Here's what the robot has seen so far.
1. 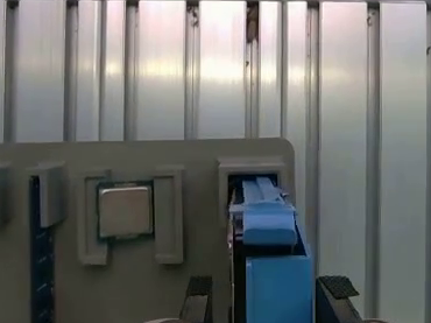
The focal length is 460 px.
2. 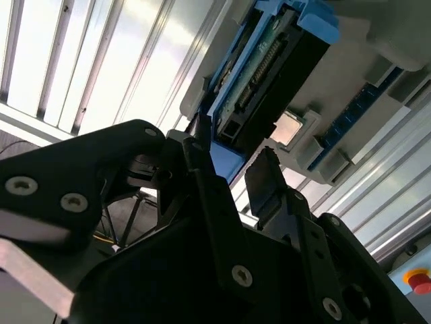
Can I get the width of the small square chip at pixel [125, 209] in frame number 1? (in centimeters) approx. 3.2 cm
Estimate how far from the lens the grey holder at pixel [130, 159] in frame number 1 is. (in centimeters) approx. 29.4 cm
